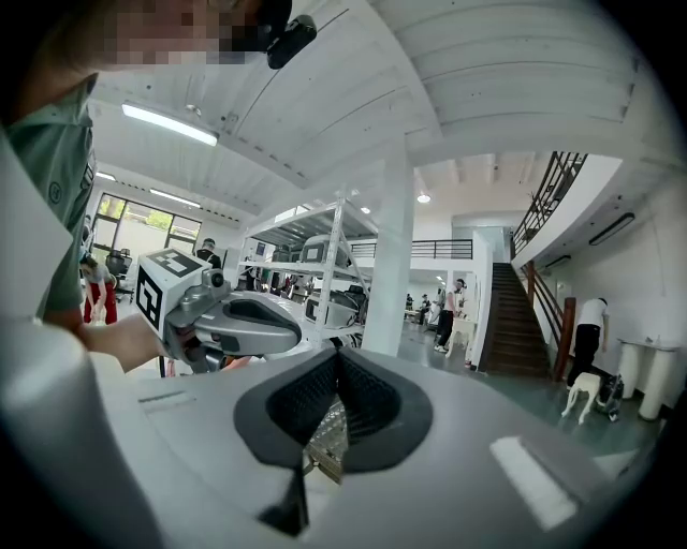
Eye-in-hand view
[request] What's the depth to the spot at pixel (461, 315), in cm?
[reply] 302.4cm
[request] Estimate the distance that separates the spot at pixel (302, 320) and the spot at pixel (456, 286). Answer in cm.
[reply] 360.0cm
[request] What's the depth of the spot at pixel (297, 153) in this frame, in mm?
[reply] 1876mm
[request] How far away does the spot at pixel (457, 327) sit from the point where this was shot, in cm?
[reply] 275.2cm
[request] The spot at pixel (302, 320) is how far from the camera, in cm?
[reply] 127.1cm
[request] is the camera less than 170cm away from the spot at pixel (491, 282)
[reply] no
